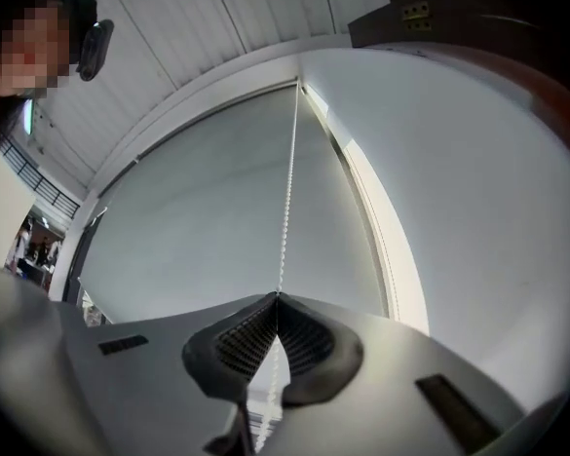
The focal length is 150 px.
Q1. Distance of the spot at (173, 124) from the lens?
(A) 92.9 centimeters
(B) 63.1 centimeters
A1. A

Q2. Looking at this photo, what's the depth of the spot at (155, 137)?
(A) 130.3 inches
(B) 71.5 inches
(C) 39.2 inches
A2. C

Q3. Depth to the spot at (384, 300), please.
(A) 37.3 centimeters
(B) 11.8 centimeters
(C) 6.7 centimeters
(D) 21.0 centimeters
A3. D

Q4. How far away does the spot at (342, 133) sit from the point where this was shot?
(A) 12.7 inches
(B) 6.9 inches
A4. A

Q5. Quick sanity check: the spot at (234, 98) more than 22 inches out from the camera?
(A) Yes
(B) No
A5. A

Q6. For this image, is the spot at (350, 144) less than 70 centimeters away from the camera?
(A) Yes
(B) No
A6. A

